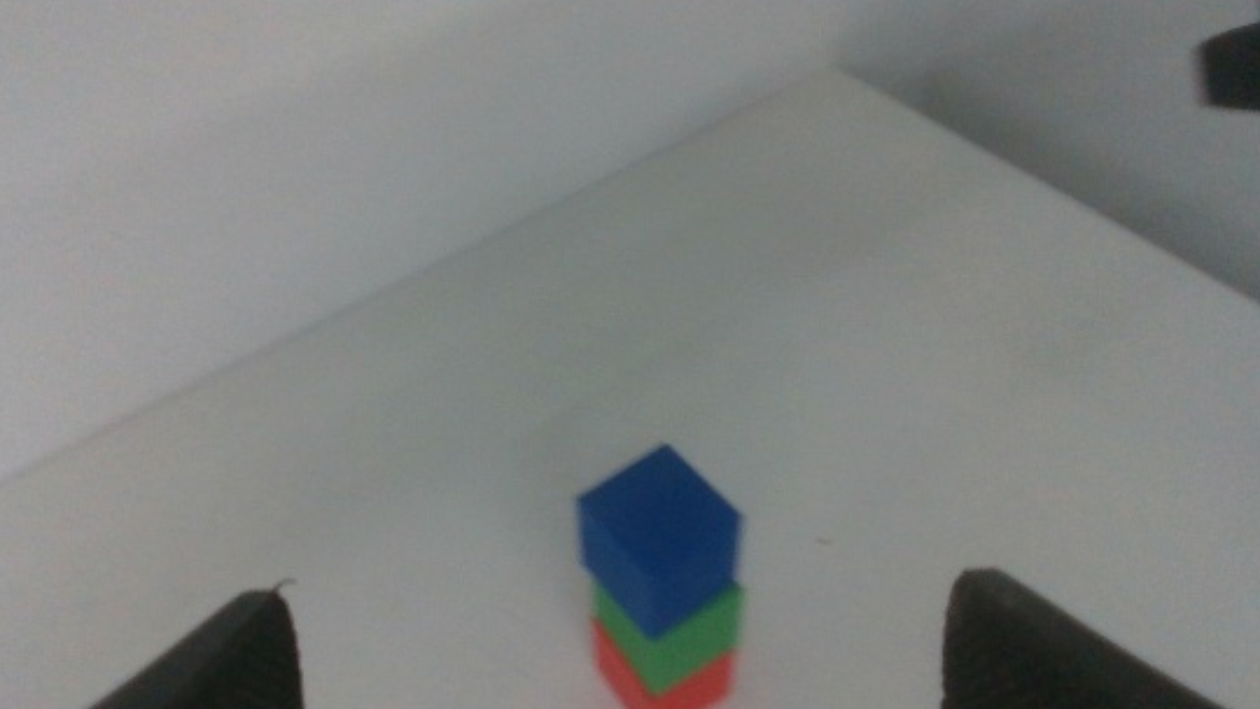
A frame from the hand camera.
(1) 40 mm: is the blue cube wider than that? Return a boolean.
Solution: True
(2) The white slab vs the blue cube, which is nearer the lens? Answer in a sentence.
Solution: Between the white slab and the blue cube, the lens is nearest to the blue cube.
